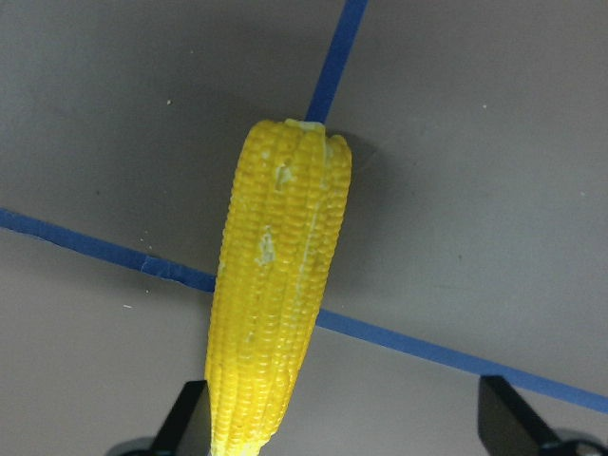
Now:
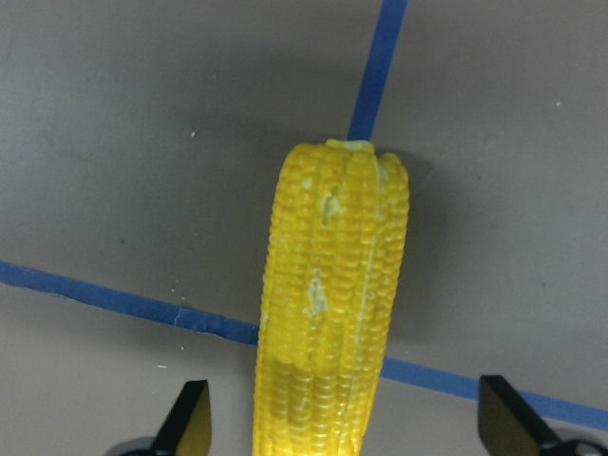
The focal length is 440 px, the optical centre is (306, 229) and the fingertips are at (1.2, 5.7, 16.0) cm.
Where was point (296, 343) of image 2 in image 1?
[247, 287]
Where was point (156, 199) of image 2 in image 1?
[131, 157]
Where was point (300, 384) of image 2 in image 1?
[248, 320]
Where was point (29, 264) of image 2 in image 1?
[10, 207]
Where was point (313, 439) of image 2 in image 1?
[257, 366]
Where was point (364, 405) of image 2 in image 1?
[300, 342]
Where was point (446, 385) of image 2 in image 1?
[373, 335]
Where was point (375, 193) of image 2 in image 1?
[321, 167]
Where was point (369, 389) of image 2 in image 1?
[305, 330]
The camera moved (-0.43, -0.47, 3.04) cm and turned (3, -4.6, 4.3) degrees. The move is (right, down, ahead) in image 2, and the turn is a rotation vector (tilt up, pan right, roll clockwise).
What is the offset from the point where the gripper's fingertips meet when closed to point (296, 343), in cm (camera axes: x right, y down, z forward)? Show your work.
Match in image 1: (247, 287)
Lens distortion: small
Without the rotation = (247, 287) rotated by (-3, 4.6, -4.3) degrees = (288, 313)
Parallax in y = 313 - 343 = -30 px
Pixels from centre = 313 - 229 = 84 px
Depth = (focal length × move down - pixels from centre × move ahead) / parallax = (440 × (-0.47) - 84 × 3.04) / (-30) = (-206.8 - 255.36) / (-30) = -462.16 / (-30) = 15.4 cm
Right of the camera = (x - centre x) × depth / focal length = (296 - 306) × 15.4 / 440 = -0.3 cm
Down from the camera = (y - centre y) × depth / focal length = (343 - 229) × 15.4 / 440 = 4.0 cm
From the fingertips = (right, down, depth) - fingertips = (-0.3, 4.0, 15.4) - (1.2, 5.7, 16.0) = (-1.5, -1.7, -0.6) cm
If I closed now, would that point be between the fingertips? no
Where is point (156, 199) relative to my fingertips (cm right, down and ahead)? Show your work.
Match in image 1: (131, 157)
Lens distortion: small
Without the rotation = (131, 157) rotated by (-3, 4.6, -4.3) degrees = (168, 194)
Parallax in x = 168 - 156 = 12 px
Pixels from centre = 168 - 306 = -138 px
Depth = (focal length × move right - pixels from centre × move ahead) / parallax = (440 × (-0.43) - (-138) × 3.04) / 12 = (-189.2 - (-419.52)) / 12 = 230.32 / 12 = 19.2 cm
Right of the camera = (x - centre x) × depth / focal length = (156 - 306) × 19.2 / 440 = -6.5 cm
Down from the camera = (y - centre y) × depth / focal length = (199 - 229) × 19.2 / 440 = -1.3 cm
From the fingertips = (right, down, depth) - fingertips = (-6.5, -1.3, 19.2) - (1.2, 5.7, 16.0) = (-7.7, -7.0, 3.2) cm
If I closed now, would that point be between the fingertips? no
